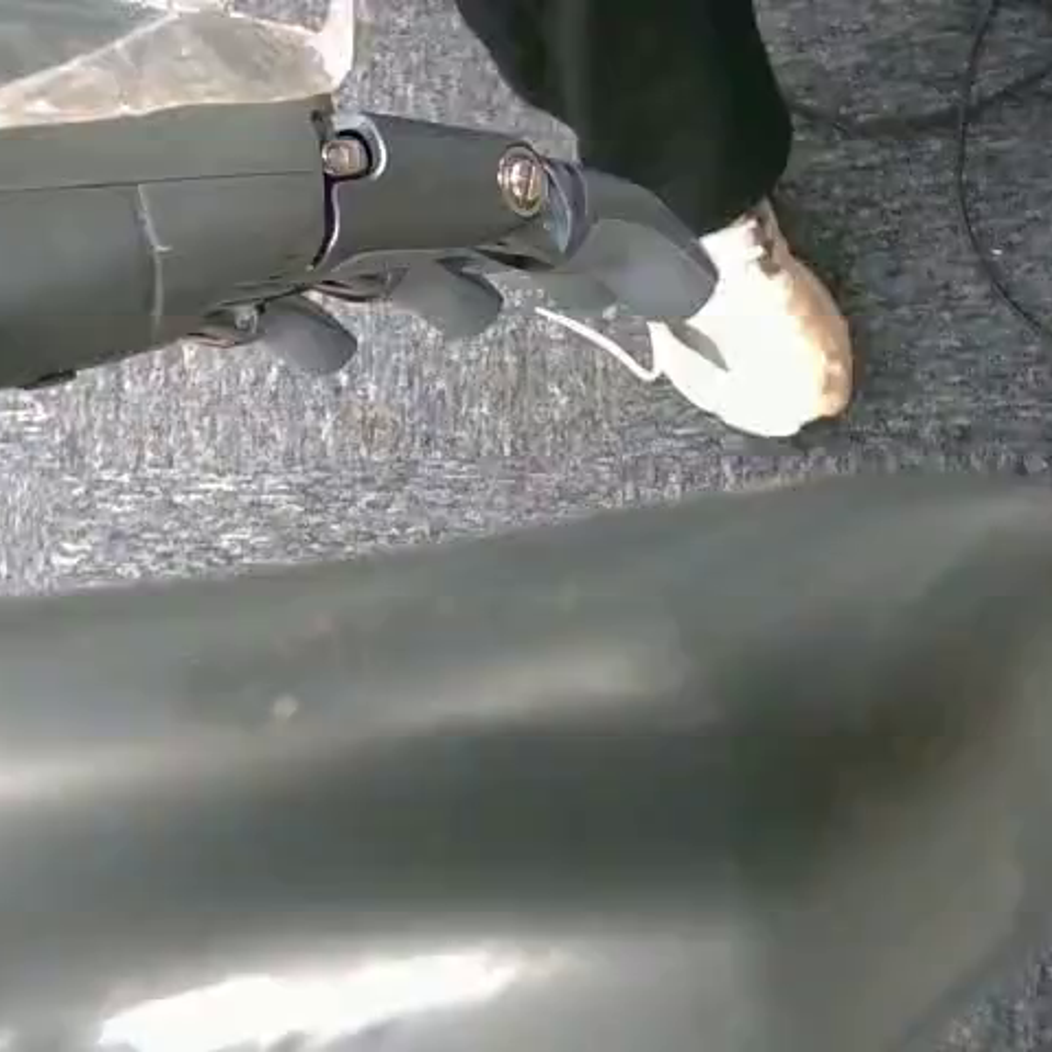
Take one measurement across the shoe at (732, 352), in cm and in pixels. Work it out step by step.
Actual size ≈ 10.6 cm
Endpoints: (680, 388), (825, 289)
Size in the image = √((825 − 680)² + (388 − 289)²) = 176 px
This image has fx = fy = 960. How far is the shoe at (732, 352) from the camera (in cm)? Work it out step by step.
Distance = focal length × actual size ÷ size in the image = 960 × 10.6 ÷ 176 = 57.8 cm
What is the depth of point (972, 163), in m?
0.611
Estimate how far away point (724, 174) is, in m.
0.504
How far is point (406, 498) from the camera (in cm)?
73.7
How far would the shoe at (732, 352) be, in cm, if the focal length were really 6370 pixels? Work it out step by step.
Distance = focal length × actual size ÷ size in the image = 6370 × 10.6 ÷ 176 = 383.6 cm
